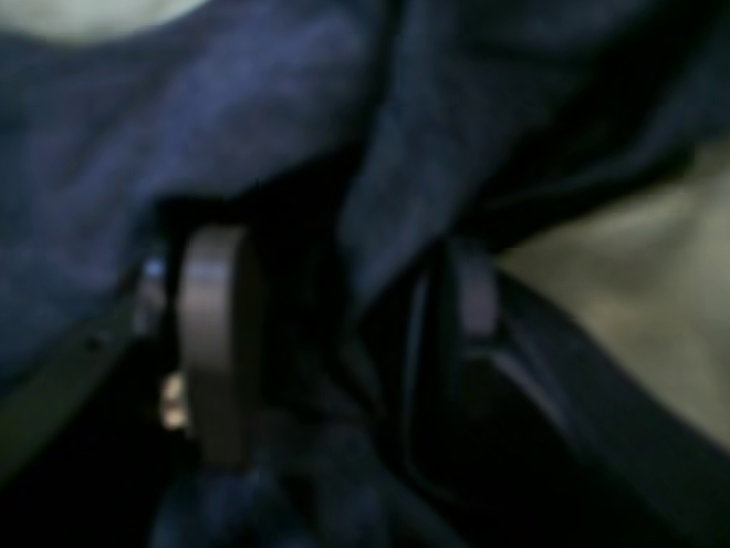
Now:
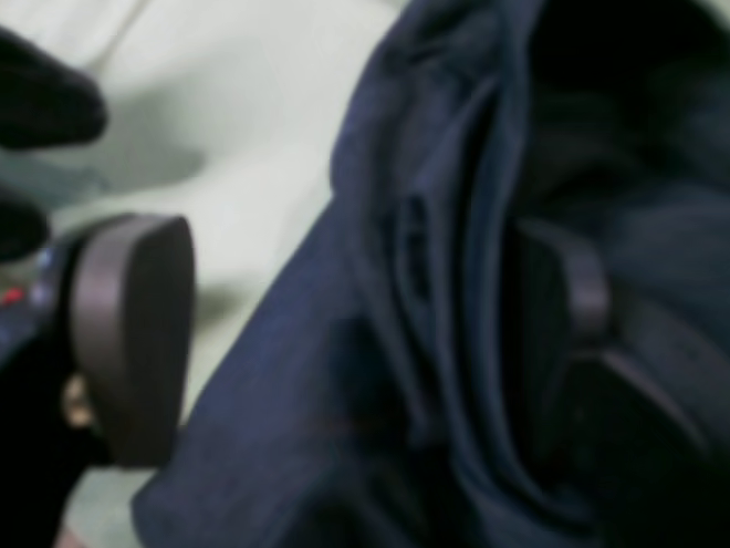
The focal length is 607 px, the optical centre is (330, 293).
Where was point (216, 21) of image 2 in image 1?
out of view
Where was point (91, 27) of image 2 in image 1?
out of view
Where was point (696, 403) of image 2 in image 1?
on the gripper
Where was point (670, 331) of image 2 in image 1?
on the gripper
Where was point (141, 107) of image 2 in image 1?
out of view
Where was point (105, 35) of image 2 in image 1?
out of view
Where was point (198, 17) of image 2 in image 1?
out of view
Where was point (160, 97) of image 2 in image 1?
out of view
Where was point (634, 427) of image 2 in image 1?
on the gripper
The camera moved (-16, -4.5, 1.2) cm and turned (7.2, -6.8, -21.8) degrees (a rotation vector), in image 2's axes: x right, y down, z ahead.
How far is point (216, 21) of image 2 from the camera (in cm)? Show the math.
Match in image 1: out of view, so can't triangulate
Estimated depth ~ 22.0 cm
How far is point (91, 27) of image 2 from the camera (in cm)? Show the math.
Match in image 1: out of view, so can't triangulate
Estimated depth ~ 24.1 cm
